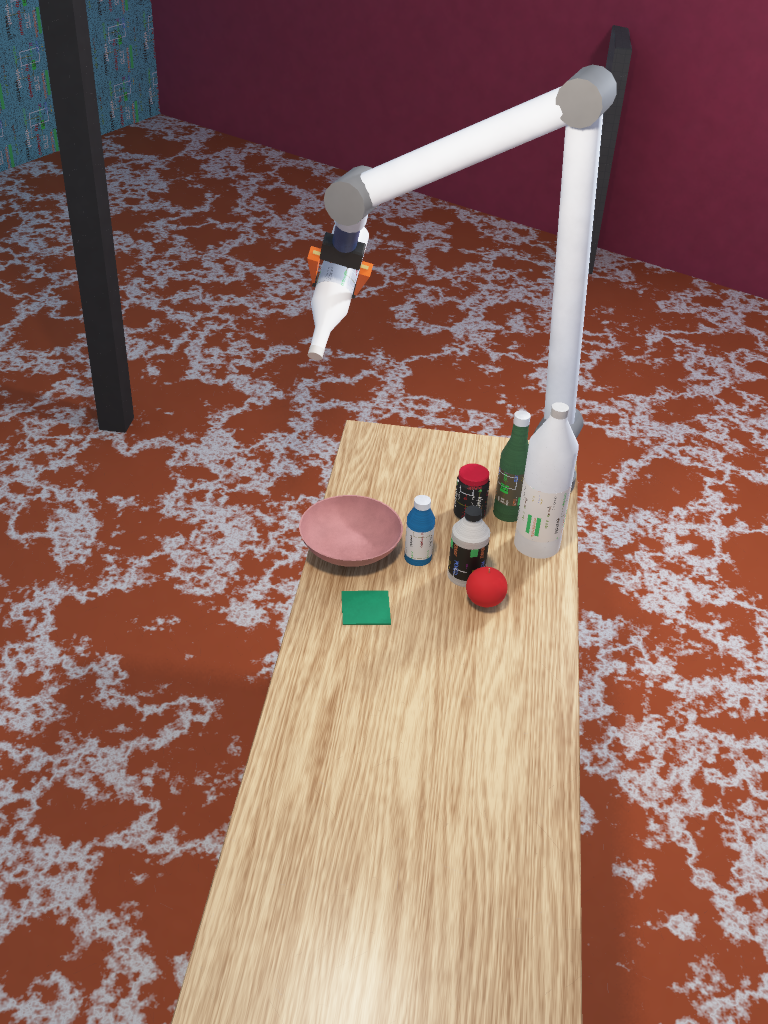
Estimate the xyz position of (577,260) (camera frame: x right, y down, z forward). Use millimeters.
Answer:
(340, -442, 1922)

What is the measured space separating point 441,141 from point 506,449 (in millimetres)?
570

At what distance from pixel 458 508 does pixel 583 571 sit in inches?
36.89

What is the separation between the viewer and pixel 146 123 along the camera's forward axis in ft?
18.02

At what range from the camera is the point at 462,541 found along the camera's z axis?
6.327ft

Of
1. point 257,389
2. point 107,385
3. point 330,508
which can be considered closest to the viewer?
point 330,508

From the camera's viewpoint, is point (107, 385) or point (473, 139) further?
point (107, 385)

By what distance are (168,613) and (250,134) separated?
3.33 m

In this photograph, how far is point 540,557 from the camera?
2.06m

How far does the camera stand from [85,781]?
7.707 ft

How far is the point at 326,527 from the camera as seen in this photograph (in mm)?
2089

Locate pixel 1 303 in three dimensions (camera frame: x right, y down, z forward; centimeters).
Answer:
(-139.1, -75.8, 397.8)

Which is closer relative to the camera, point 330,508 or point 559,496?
point 559,496

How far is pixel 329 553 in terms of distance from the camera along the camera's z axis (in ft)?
6.69

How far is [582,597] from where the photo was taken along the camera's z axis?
2877 millimetres

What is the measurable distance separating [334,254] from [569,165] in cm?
47.6

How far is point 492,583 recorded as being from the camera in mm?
1909

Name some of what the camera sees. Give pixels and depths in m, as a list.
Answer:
- tile (365, 608): 1.930 m
- bottle (512, 470): 2.068 m
